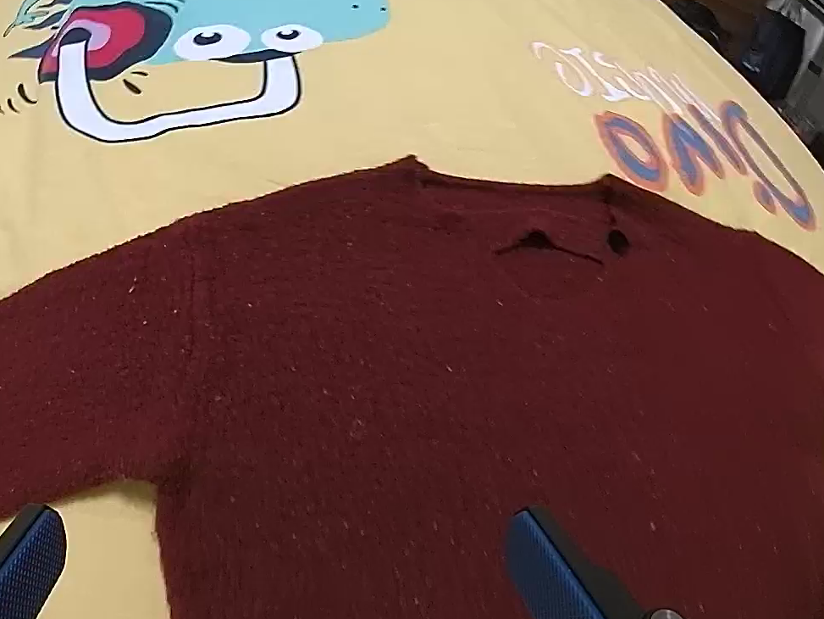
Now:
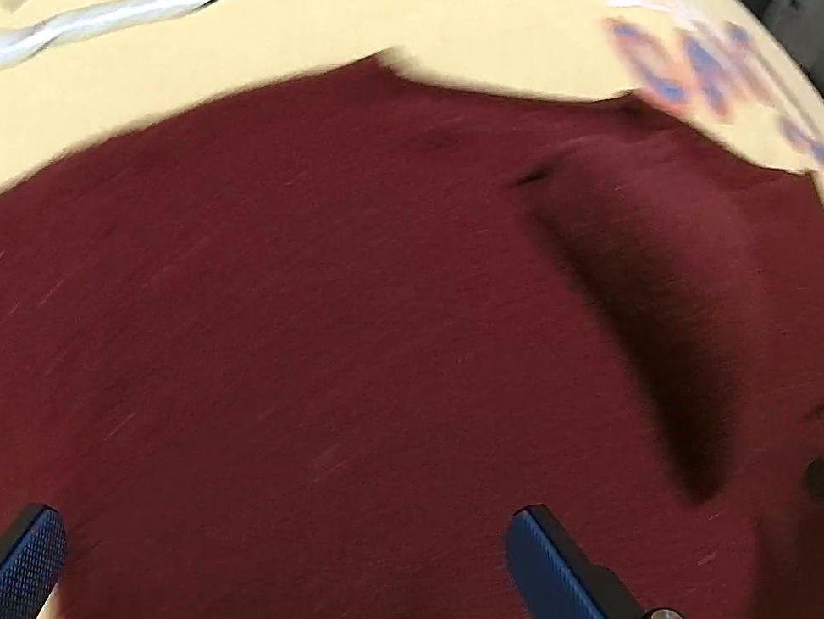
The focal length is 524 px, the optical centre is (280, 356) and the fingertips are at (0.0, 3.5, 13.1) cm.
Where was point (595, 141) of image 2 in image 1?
[576, 216]
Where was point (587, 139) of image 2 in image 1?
[569, 215]
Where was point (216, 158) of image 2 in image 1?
[285, 233]
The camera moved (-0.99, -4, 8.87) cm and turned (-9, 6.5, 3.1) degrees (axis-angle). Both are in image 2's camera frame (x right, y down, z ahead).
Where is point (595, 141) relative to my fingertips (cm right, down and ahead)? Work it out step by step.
Match in image 1: (576, 216)
Lens distortion: too large to triangulate
Estimated depth ≈ 22.6 cm
Right of the camera ≈ 16.9 cm
Down from the camera ≈ -11.5 cm
Offset = (right, down, depth) - fingertips = (16.9, -11.5, 22.6) - (0.0, 3.5, 13.1) = (16.9, -15.0, 9.5) cm
Between the fingers? no
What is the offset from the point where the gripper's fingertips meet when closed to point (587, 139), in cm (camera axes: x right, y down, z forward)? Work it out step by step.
Match in image 1: (569, 215)
Lens distortion: too large to triangulate
Estimated depth ≈ 22.7 cm
Right of the camera ≈ 16.4 cm
Down from the camera ≈ -11.5 cm
Offset = (right, down, depth) - fingertips = (16.4, -11.5, 22.7) - (0.0, 3.5, 13.1) = (16.4, -15.0, 9.6) cm
Between the fingers? no
